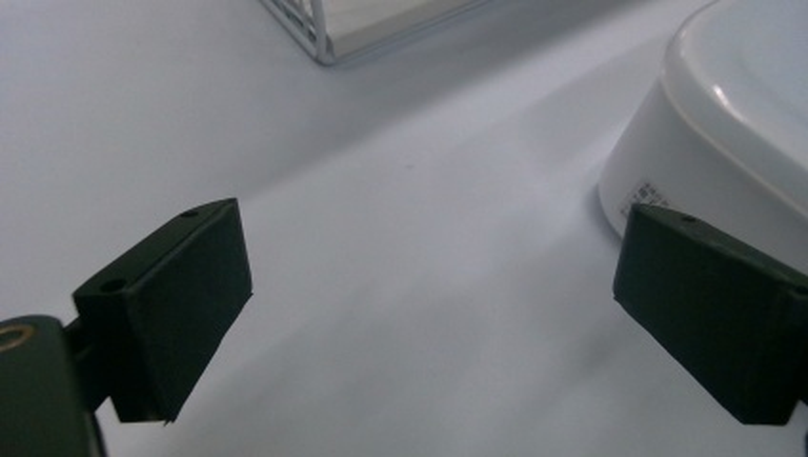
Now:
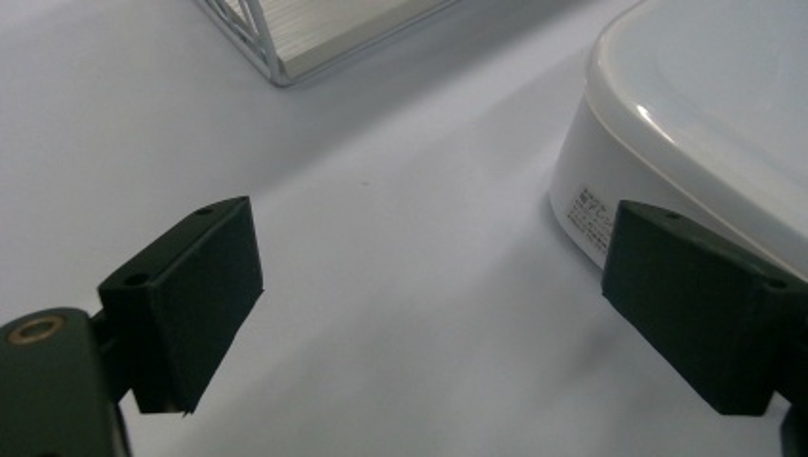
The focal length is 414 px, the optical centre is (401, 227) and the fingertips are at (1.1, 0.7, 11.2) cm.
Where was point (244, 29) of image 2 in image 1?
[293, 6]
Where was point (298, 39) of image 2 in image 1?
[349, 18]
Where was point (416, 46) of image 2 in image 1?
[467, 34]
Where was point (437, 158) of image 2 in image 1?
[484, 146]
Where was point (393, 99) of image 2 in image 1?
[441, 86]
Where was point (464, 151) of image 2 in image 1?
[512, 140]
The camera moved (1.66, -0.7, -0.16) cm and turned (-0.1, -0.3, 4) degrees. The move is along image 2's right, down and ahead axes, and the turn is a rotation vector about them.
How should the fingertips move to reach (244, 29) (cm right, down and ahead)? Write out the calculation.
Match in image 1: (293, 6)
Lens distortion: small
With the camera's turn undone = (293, 6) rotated by (0.1, 0.3, -4) degrees = (280, 13)
Shift in x = 280 - 244 = 36 px
Pixels from centre = 280 - 401 = -121 px
Depth = (focal length · move right - pixels from centre · move ahead) / shift = (414 · 1.66 - (-121) · (-0.16)) / 36 = (687.24 - 19.36) / 36 = 667.88 / 36 = 18.6 cm
Right of the camera = (x - centre x) · depth / focal length = (244 - 401) · 18.6 / 414 = -7.1 cm
Down from the camera = (y - centre y) · depth / focal length = (29 - 227) · 18.6 / 414 = -8.9 cm
Offset = (right, down, depth) - fingertips = (-7.1, -8.9, 18.6) - (1.1, 0.7, 11.2) = (-8.2, -9.6, 7.4) cm
Would closing now pinch that exact spot? no
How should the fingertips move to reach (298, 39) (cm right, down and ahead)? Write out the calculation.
Match in image 1: (349, 18)
Lens distortion: small
With the camera's turn undone = (349, 18) rotated by (0.1, 0.3, -4) degrees = (337, 21)
Shift in x = 337 - 298 = 39 px
Pixels from centre = 337 - 401 = -64 px
Depth = (focal length · move right - pixels from centre · move ahead) / shift = (414 · 1.66 - (-64) · (-0.16)) / 39 = (687.24 - 10.24) / 39 = 677 / 39 = 17.4 cm
Right of the camera = (x - centre x) · depth / focal length = (298 - 401) · 17.4 / 414 = -4.3 cm
Down from the camera = (y - centre y) · depth / focal length = (39 - 227) · 17.4 / 414 = -7.9 cm
Offset = (right, down, depth) - fingertips = (-4.3, -7.9, 17.4) - (1.1, 0.7, 11.2) = (-5.4, -8.6, 6.2) cm
Would closing now pinch that exact spot? no
